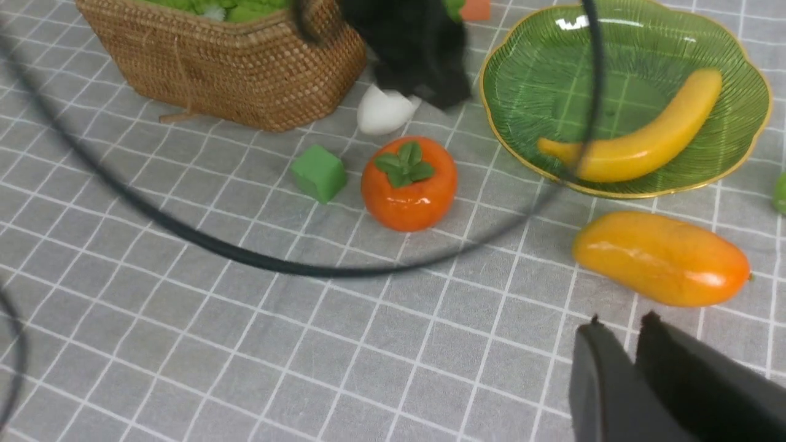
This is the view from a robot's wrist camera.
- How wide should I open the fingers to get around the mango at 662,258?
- around 6.1 centimeters
